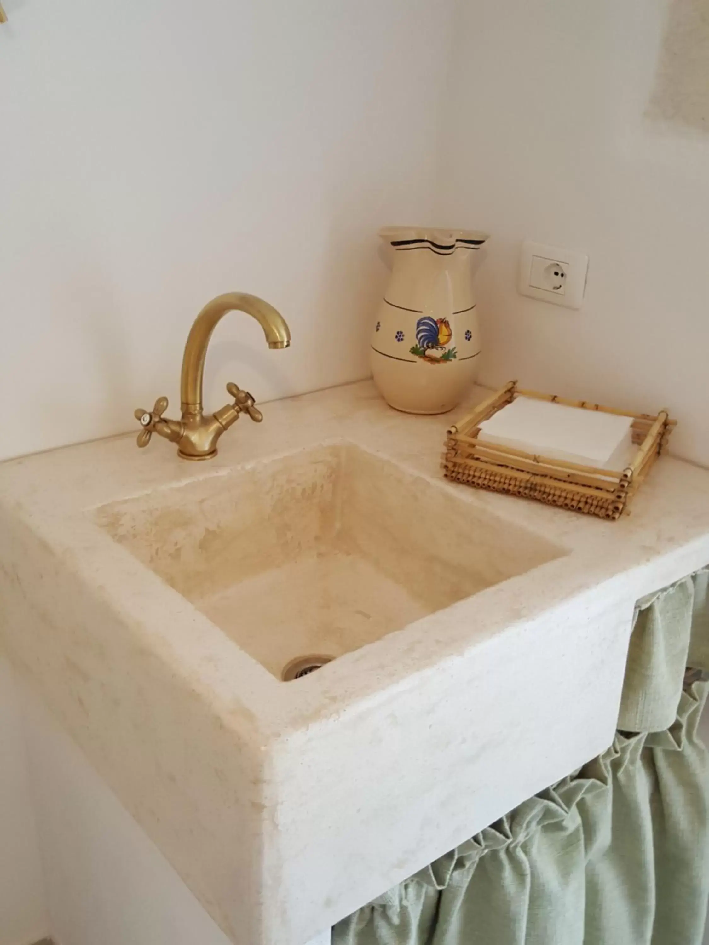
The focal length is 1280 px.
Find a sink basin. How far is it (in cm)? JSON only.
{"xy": [319, 552], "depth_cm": 164.1}
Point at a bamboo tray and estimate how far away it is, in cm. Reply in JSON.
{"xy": [548, 470], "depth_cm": 144.3}
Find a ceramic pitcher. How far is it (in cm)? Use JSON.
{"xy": [427, 319], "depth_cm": 160.9}
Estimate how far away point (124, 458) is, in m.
1.51
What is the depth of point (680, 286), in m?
1.53
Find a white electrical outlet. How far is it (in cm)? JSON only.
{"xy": [552, 274], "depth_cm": 166.1}
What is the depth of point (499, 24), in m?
1.64
